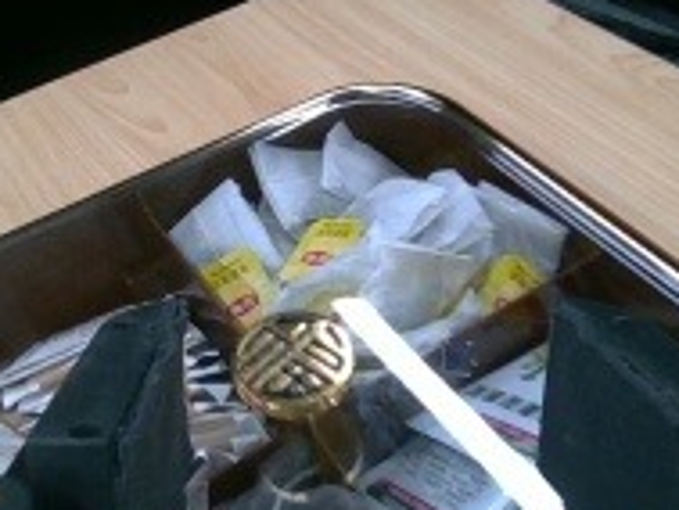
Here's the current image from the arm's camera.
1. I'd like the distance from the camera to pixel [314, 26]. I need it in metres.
Around 0.495 m.
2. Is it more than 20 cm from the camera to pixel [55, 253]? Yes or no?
Yes.
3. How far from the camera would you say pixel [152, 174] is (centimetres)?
Around 30.4 cm.
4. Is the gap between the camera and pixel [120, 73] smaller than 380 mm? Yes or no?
No.
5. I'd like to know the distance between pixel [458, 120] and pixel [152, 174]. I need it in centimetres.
Around 12.3 cm.
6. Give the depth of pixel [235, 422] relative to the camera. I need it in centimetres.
Around 23.0 cm.
